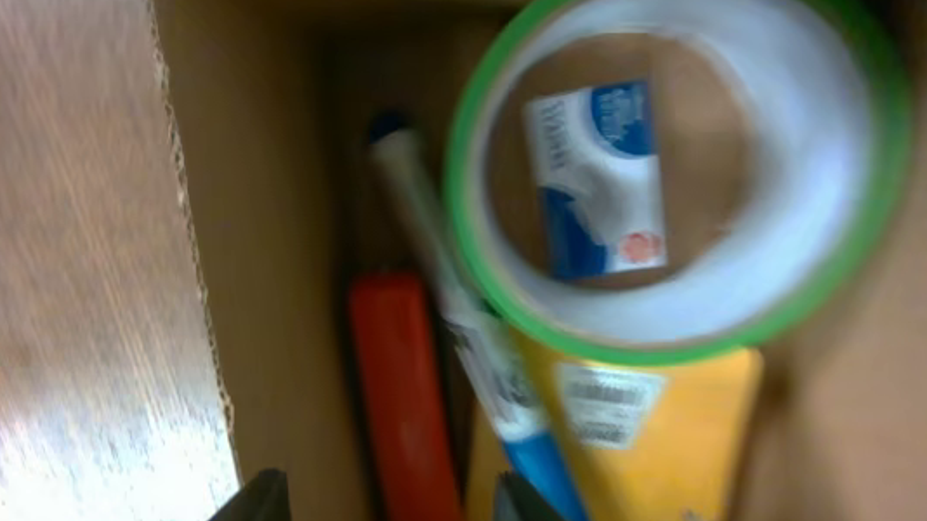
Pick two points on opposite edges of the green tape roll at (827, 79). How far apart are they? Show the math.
True span ≈ 9.4 cm
Edges: (447, 171), (905, 171)
Apparent span = 905 − 447 = 458 px
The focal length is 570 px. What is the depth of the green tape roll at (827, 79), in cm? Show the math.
Depth = focal length × true span / apparent span = 570 × 9.4 / 458 = 11.7 cm
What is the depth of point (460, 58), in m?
0.166
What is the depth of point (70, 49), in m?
0.191
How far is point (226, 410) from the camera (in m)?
0.096
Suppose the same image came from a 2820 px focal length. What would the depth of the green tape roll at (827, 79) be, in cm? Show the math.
Depth = focal length × true span / apparent span = 2820 × 9.4 / 458 = 57.9 cm
